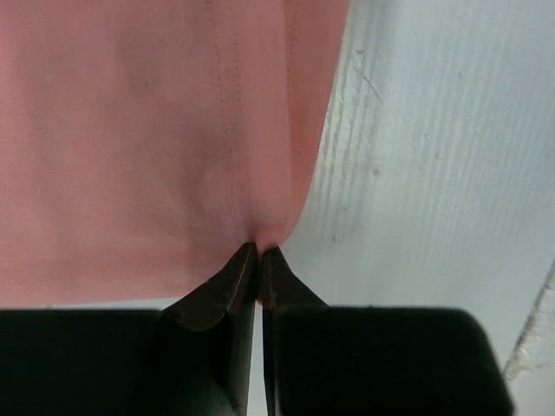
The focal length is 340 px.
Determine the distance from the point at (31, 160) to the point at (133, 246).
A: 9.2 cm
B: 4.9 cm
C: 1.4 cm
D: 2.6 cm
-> B
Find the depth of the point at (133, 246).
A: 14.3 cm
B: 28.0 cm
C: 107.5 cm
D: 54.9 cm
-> A
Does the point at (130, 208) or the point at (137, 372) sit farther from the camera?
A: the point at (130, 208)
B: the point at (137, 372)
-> A
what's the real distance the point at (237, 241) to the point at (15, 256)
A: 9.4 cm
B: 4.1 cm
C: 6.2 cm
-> A
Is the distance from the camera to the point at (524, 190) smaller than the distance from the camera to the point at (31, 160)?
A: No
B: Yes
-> A
